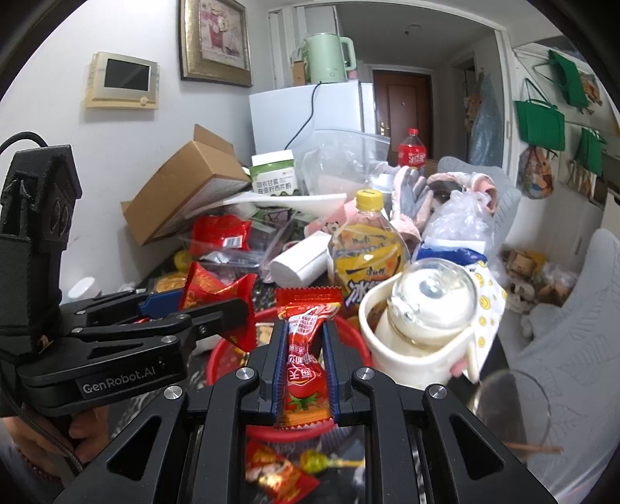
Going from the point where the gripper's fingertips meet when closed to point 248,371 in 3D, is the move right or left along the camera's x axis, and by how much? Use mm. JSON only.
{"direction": "left", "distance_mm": 22}

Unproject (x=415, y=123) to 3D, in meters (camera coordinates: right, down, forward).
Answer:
(1.658, -2.117, 2.849)

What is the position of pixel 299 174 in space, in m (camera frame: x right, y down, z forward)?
(-0.016, -0.256, 0.643)

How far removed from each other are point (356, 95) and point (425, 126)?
118.29 inches

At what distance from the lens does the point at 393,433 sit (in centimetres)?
4.9

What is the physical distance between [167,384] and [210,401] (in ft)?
0.099

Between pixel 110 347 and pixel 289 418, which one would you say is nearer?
pixel 110 347

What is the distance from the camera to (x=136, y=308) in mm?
142

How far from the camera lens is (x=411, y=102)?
2690 mm

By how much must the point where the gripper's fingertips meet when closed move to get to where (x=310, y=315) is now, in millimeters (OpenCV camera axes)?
(2, -10, -6)

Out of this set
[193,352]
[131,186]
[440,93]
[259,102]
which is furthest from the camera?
[440,93]

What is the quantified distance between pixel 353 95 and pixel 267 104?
342 millimetres

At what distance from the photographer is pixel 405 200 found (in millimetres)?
497

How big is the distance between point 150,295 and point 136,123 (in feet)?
1.877

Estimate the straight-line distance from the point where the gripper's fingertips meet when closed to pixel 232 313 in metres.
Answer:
0.045

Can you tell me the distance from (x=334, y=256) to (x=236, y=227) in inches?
11.57

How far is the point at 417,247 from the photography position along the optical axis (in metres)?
0.405

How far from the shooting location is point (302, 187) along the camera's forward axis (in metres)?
0.660

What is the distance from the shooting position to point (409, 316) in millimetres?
160

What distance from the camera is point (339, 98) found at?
0.743m

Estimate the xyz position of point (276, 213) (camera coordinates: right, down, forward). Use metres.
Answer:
(-0.070, -0.124, 0.568)

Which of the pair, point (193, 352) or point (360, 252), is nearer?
point (360, 252)

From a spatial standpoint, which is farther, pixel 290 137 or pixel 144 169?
pixel 290 137

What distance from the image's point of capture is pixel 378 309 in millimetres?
222

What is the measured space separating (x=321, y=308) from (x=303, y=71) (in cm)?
113.6

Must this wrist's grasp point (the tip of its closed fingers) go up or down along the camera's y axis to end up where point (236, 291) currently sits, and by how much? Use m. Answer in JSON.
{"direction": "up", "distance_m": 0.019}

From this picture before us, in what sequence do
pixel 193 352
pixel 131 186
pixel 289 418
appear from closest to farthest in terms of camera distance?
pixel 289 418
pixel 193 352
pixel 131 186
